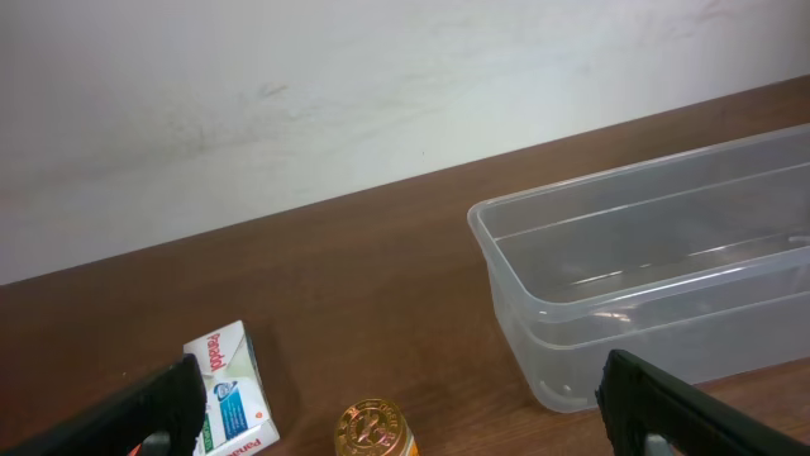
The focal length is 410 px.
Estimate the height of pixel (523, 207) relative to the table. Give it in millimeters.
91 millimeters.
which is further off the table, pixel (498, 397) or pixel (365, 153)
Pixel (365, 153).
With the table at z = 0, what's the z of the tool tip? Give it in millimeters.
172 millimeters.
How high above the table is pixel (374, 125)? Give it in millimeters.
91 millimeters.
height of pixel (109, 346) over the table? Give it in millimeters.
0 millimeters.
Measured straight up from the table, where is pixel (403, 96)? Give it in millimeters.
121 millimeters.
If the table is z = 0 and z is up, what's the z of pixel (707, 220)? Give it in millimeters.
39 millimeters.
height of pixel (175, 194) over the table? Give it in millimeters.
65 millimeters.
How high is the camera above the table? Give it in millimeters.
247 millimeters.
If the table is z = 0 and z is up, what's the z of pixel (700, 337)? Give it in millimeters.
48 millimeters.
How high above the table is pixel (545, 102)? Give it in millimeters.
62 millimeters.
